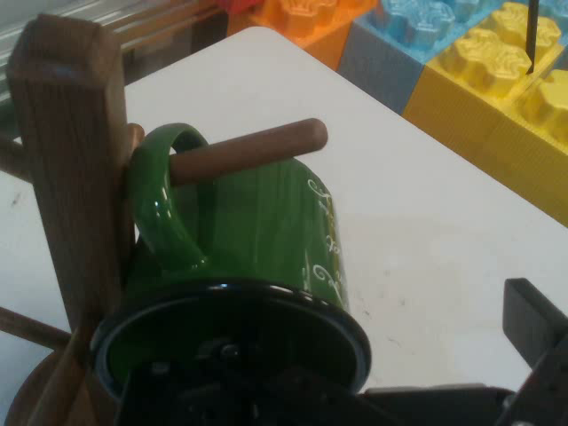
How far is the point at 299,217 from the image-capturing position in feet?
0.600

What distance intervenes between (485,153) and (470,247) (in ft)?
1.434

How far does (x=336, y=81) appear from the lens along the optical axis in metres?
0.672

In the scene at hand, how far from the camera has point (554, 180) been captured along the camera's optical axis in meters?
0.874

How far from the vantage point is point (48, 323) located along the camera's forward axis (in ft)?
1.344

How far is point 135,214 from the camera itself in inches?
6.18

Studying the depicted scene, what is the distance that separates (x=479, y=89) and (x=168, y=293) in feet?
2.808

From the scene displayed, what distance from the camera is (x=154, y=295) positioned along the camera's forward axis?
0.156m

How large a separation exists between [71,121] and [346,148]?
1.566 feet

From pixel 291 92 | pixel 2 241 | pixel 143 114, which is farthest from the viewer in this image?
pixel 291 92

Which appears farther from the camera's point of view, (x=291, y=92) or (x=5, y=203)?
(x=291, y=92)

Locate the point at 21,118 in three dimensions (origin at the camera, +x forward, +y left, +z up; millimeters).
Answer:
(139, 68, 24)

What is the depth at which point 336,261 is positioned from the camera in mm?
186

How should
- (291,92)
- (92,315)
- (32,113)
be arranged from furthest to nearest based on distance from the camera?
(291,92)
(92,315)
(32,113)

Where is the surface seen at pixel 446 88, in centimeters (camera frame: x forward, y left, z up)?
(91.1, -27.3, 20.9)

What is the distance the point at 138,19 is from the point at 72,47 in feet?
2.395

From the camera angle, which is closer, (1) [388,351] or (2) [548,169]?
(1) [388,351]

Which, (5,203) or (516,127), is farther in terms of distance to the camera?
(516,127)

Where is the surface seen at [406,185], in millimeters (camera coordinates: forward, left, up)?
(581, -131, 28)

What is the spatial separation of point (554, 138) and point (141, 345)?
847mm

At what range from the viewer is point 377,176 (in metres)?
0.581

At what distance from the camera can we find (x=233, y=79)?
0.635 meters

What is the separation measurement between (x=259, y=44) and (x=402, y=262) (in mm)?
346
